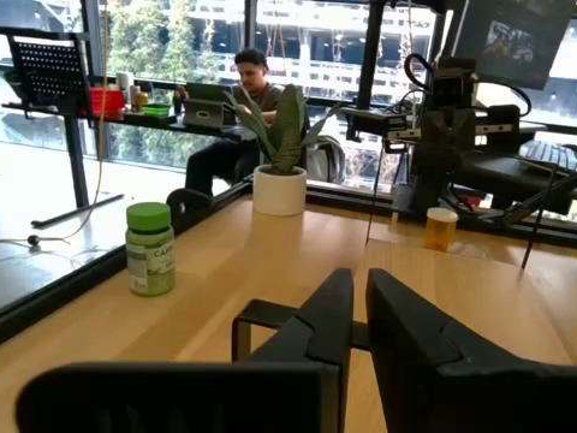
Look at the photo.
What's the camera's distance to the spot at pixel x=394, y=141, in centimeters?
57.3

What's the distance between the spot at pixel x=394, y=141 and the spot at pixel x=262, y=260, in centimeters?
26.2

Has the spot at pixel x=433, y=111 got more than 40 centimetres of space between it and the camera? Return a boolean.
true

